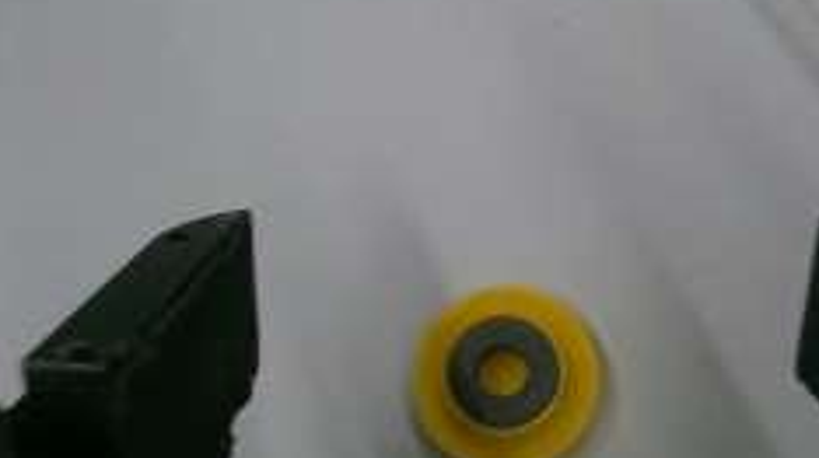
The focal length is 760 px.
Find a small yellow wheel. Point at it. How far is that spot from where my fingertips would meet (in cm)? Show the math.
Where the fingertips would meet: pixel (513, 243), depth ≈ 11.2 cm
Small yellow wheel: pixel (509, 365), depth ≈ 12.6 cm
Forward = object depth − fingertip depth = 12.6 − 11.2 = 1.4 cm
Right of the fingertips ≈ 0.0 cm
Down from the fingertips ≈ 2.1 cm
Total distance = √(forward² + right² + down²) = √(1.4² + 0.0² + 2.1²) = 2.5 cm
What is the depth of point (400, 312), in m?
0.136
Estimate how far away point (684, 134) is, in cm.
14.2
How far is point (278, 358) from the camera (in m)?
0.135
